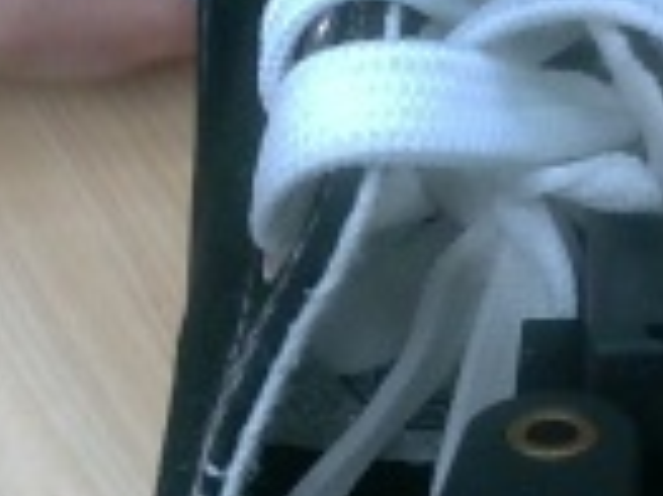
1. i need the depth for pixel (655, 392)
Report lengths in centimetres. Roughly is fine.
8 cm
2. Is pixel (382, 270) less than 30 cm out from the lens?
Yes
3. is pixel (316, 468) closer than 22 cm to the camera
Yes
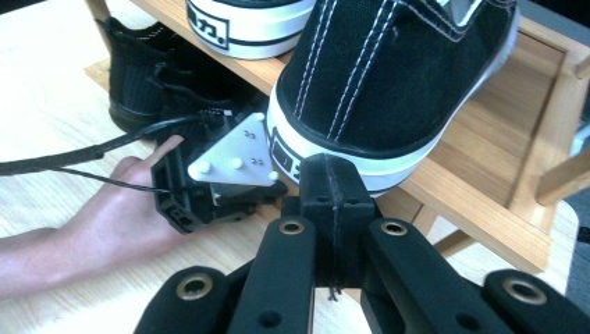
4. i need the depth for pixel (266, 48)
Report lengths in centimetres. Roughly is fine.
17 cm
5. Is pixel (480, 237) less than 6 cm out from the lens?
No
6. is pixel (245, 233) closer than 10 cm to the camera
No
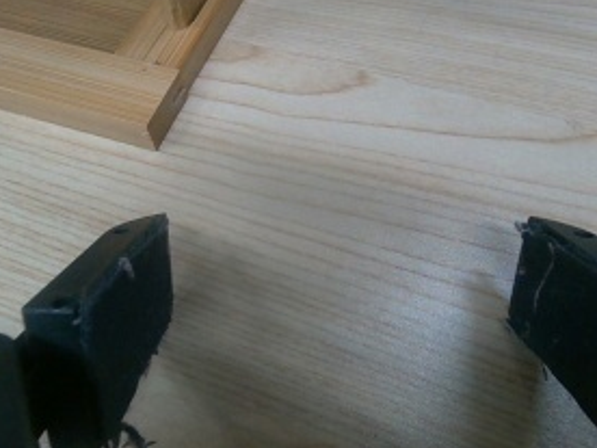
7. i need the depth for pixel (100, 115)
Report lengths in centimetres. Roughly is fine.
12 cm
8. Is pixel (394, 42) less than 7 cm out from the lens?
No
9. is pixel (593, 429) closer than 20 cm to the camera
Yes
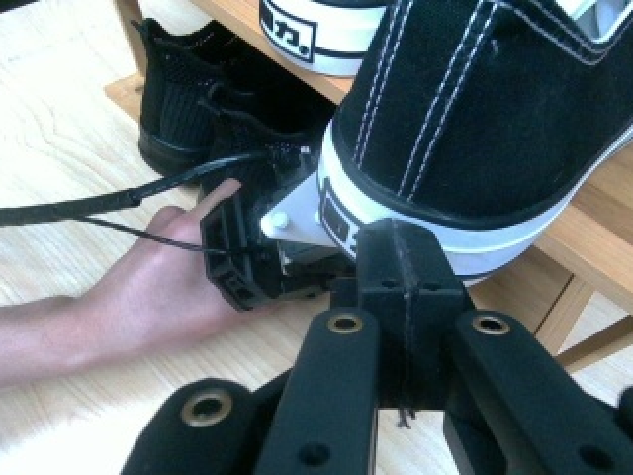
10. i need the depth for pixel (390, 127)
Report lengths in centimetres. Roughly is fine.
10 cm
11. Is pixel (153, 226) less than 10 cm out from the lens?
No
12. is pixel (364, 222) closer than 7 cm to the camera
No
